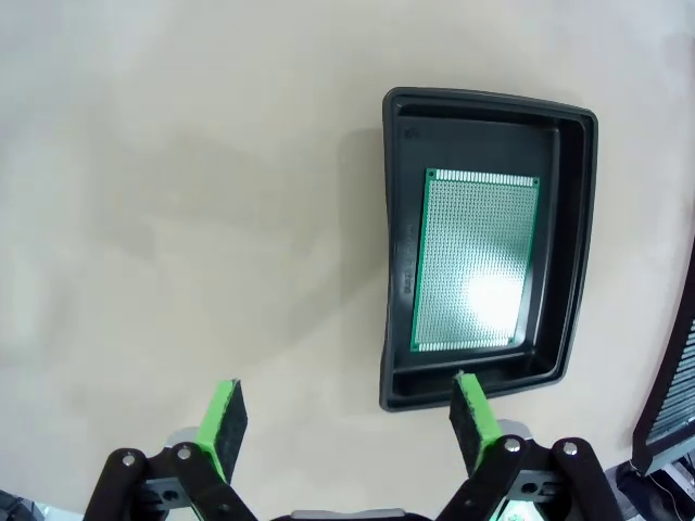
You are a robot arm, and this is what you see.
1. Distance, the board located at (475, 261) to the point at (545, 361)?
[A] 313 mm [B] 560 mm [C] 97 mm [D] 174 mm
[C] 97 mm
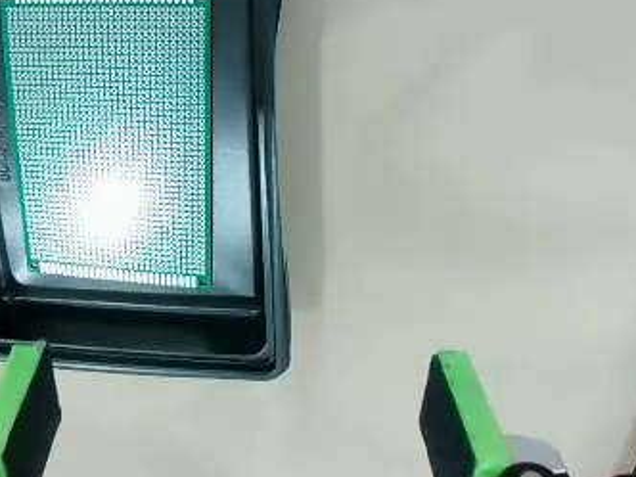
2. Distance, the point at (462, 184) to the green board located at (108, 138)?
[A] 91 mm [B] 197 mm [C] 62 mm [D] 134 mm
[D] 134 mm
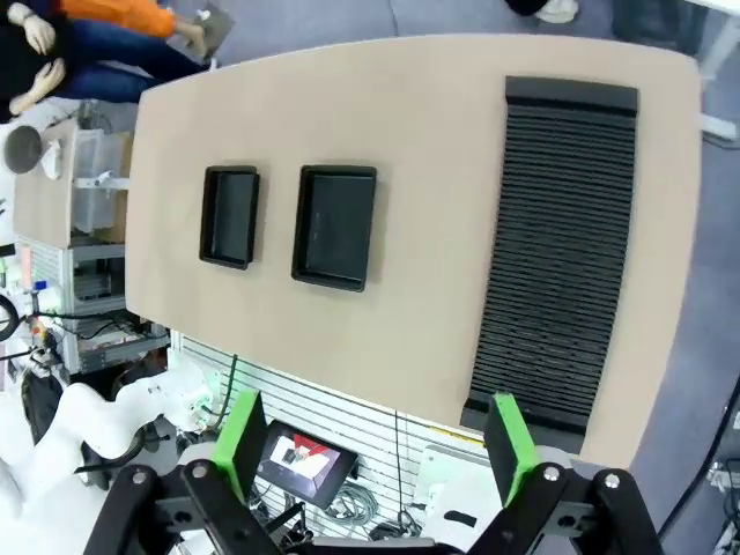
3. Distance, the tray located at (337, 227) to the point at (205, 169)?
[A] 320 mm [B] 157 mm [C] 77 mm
[A] 320 mm
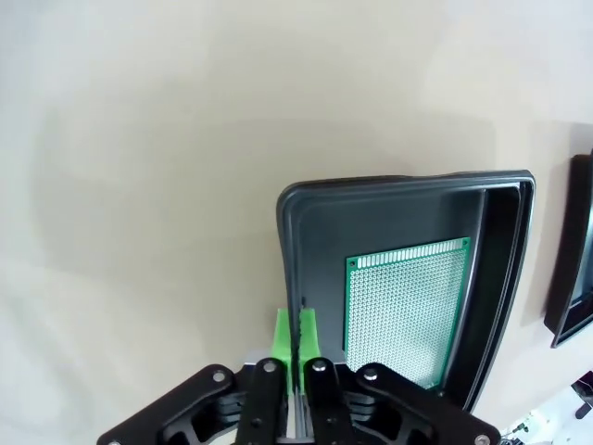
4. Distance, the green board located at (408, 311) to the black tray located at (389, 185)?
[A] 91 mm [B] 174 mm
[A] 91 mm
